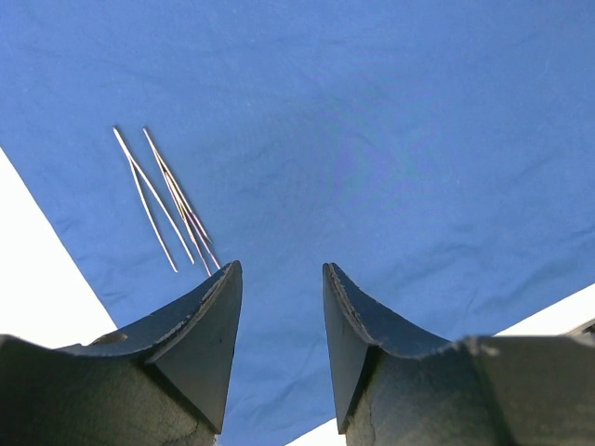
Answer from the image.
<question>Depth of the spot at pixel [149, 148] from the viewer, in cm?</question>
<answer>31.0 cm.</answer>
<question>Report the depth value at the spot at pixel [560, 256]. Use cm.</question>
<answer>42.7 cm.</answer>
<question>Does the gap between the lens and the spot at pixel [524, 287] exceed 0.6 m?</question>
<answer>No.</answer>
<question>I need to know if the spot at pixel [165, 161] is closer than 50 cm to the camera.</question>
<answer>Yes.</answer>
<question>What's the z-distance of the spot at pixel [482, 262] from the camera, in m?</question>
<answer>0.406 m.</answer>
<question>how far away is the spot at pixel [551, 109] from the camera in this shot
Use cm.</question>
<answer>38.2 cm.</answer>
